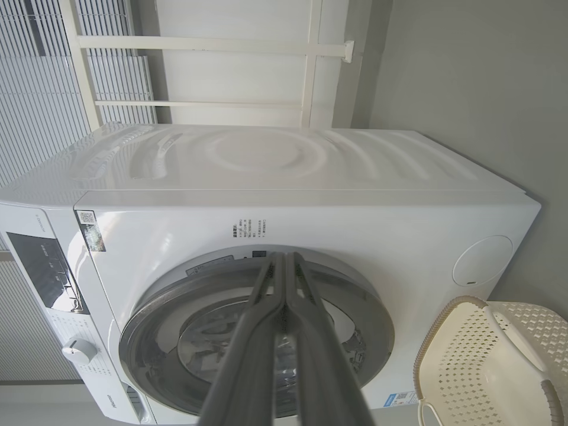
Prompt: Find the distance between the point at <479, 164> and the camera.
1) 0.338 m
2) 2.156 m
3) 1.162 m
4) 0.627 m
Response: 4

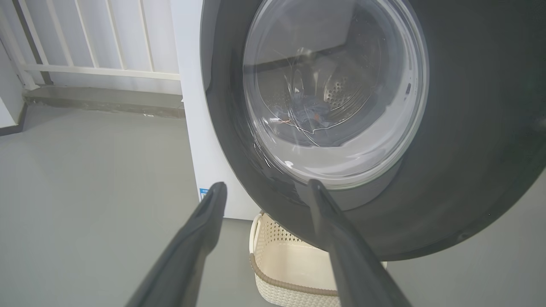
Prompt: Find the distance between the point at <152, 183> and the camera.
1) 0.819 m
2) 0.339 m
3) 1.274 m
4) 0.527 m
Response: 1

